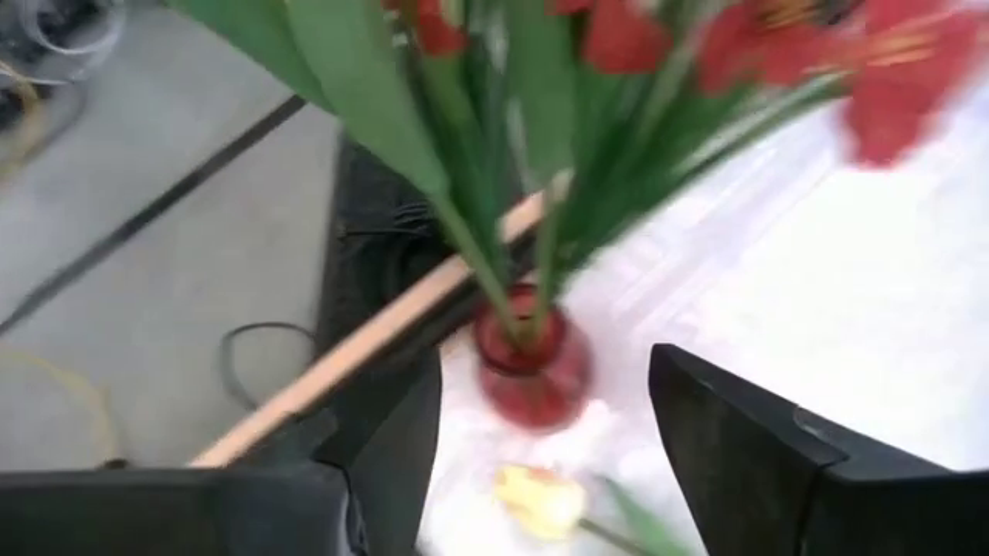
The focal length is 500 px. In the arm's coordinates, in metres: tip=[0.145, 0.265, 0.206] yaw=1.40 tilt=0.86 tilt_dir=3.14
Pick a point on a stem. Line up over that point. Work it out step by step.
Stem: at (584, 524)
Spot straight below the gripper: (587, 485)
Error right in the image ≈ -0.003 m
Error up in the image ≈ -0.021 m
Image right, in the arm's axes = (cos(yaw), sin(yaw)) = (cos(1.40), sin(1.40)) = (0.170, 0.985)
Image up, in the arm's axes = (-sin(yaw), cos(yaw)) = (-0.985, 0.170)
Move = error right × image right + error up × image up = -0.003 × (0.170, 0.985) + (-0.021) × (-0.985, 0.170) = (0.020, -0.007) m
Goal = tip + move = (0.145, 0.265) + (0.020, -0.007) = (0.165, 0.258) m
Length of the move = √(0.020² + (-0.007)²) = 0.021 m
Lined up before moving (within 0.02 m)? 0.021 ≥ 0.02, so no
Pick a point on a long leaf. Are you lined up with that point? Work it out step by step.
Long leaf: at (362, 76)
Spot straight below the gripper: (587, 485)
Error right in the image ≈ -0.039 m
Error up in the image ≈ 0.069 m
Image right, in the arm's axes = (cos(yaw), sin(yaw)) = (cos(1.40), sin(1.40)) = (0.170, 0.985)
Image up, in the arm's axes = (-sin(yaw), cos(yaw)) = (-0.985, 0.170)
Move = error right × image right + error up × image up = -0.039 × (0.170, 0.985) + 0.069 × (-0.985, 0.170) = (-0.075, -0.027) m
Goal = tip + move = (0.145, 0.265) + (-0.075, -0.027) = (0.070, 0.238) m
Length of the move = √((-0.075)² + (-0.027)²) = 0.080 m
Lined up (within 0.02 m)? 0.080 ≥ 0.02, so no
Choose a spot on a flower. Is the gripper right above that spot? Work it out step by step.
Flower: at (626, 40)
Spot straight below the gripper: (587, 485)
Error right in the image ≈ 0.024 m
Error up in the image ≈ 0.061 m
Image right, in the arm's axes = (cos(yaw), sin(yaw)) = (cos(1.40), sin(1.40)) = (0.170, 0.985)
Image up, in the arm's axes = (-sin(yaw), cos(yaw)) = (-0.985, 0.170)
Move = error right × image right + error up × image up = 0.024 × (0.170, 0.985) + 0.061 × (-0.985, 0.170) = (-0.056, 0.034) m
Goal = tip + move = (0.145, 0.265) + (-0.056, 0.034) = (0.089, 0.299) m
Length of the move = √((-0.056)² + 0.034²) = 0.066 m
Lined up (within 0.02 m)? 0.066 ≥ 0.02, so no
